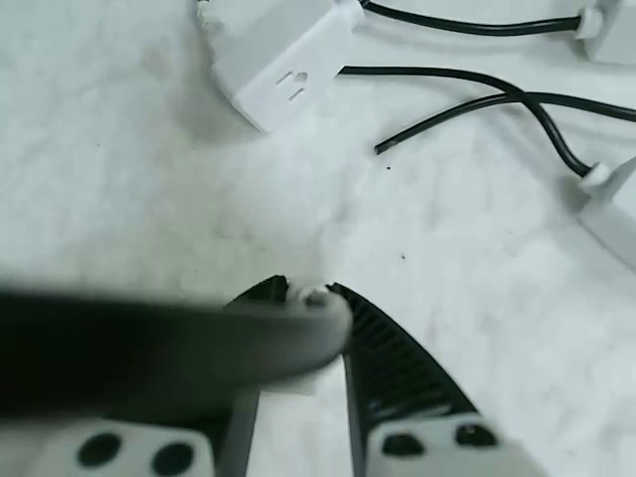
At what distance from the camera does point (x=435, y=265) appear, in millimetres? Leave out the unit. 167
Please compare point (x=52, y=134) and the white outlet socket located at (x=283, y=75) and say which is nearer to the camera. white outlet socket located at (x=283, y=75)
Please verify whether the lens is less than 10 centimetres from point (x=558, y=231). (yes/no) no
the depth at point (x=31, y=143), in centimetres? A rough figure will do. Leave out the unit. 18
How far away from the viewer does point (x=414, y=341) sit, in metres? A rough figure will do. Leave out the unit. 0.11
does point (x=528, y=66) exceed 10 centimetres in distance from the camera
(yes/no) yes
